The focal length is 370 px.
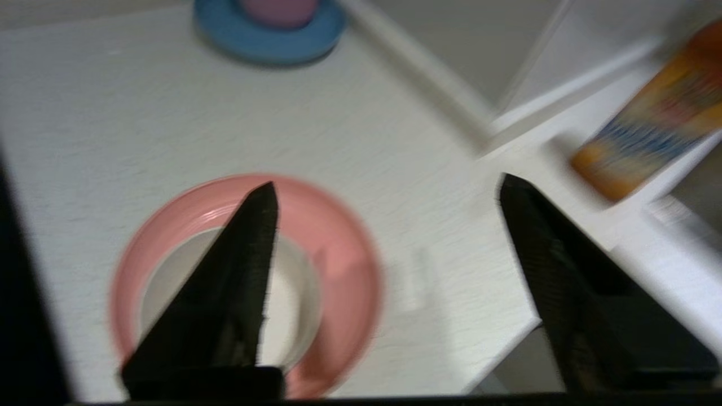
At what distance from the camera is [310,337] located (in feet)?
0.88

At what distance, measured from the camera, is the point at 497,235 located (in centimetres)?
35.7

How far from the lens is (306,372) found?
0.866 ft

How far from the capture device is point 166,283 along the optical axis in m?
0.27

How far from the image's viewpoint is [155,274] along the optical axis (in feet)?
0.87

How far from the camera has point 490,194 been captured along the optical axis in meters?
0.38
